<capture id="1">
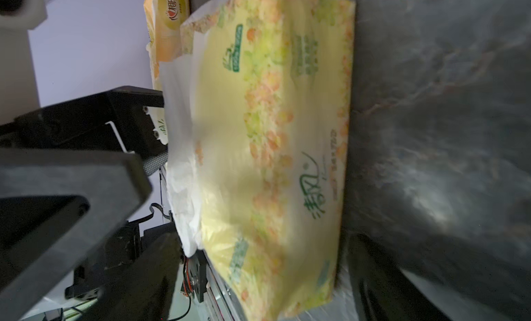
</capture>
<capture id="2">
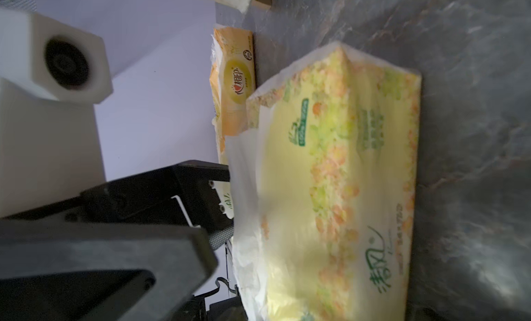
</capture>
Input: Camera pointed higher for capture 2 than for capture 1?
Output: yes
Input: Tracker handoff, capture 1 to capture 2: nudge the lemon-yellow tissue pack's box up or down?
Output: down
